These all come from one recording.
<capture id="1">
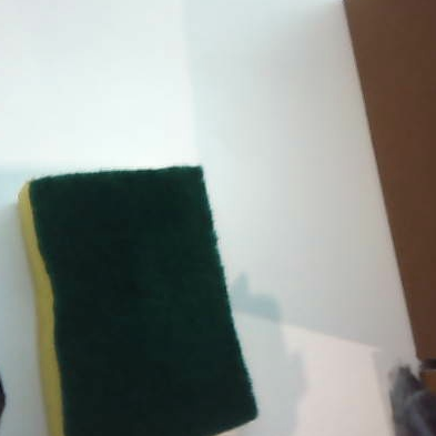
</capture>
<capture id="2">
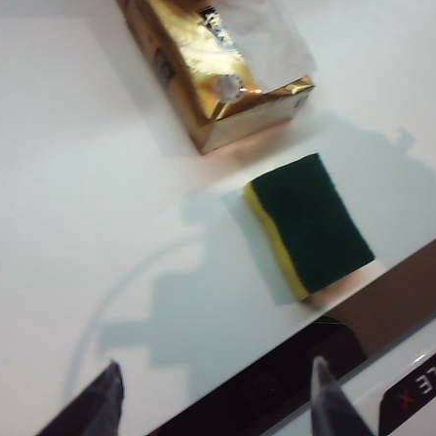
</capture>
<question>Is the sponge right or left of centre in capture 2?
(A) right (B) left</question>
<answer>A</answer>
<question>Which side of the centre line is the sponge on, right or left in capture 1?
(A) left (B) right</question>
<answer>A</answer>
